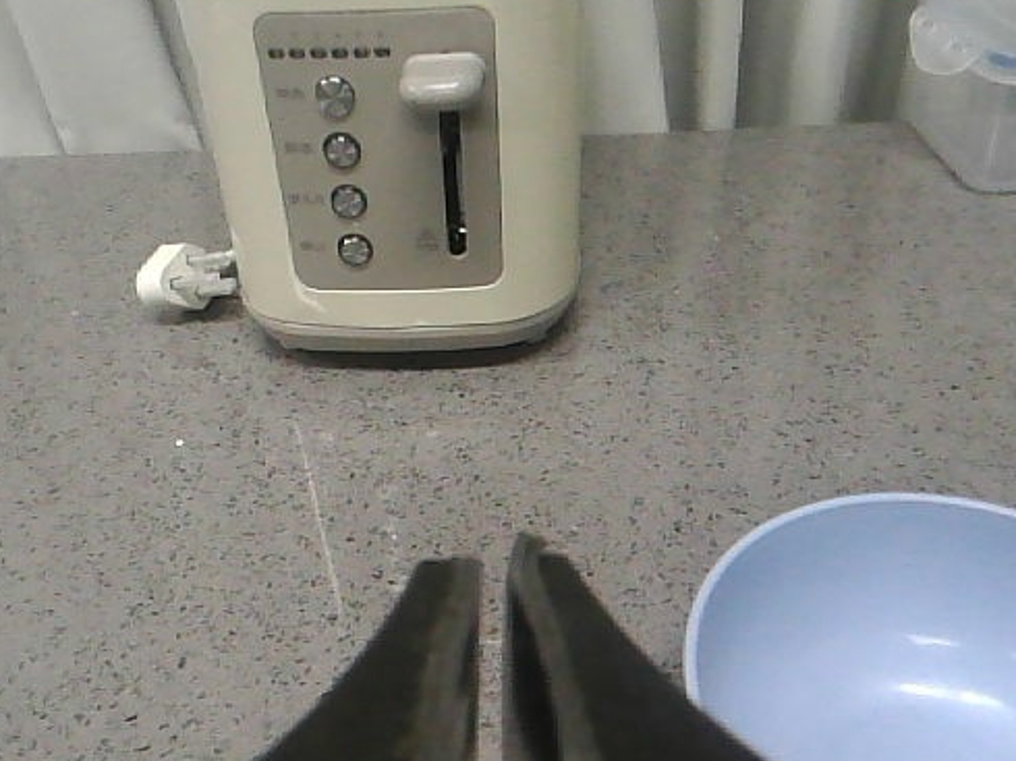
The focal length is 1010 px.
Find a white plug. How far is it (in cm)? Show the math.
Pixel: (179, 276)
Edge pixels: (185, 307), (189, 245)
Apparent size = √((189 - 185)² + (307 - 245)²) = 62 px
Real size ≈ 2.9 cm
Depth = focal length · real size / apparent size = 1010 · 2.9 / 62 = 47.2 cm
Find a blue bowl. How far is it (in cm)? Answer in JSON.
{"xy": [934, 656], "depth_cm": 29.5}
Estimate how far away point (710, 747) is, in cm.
7.7
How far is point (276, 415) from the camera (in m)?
0.42
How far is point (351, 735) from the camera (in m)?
0.08
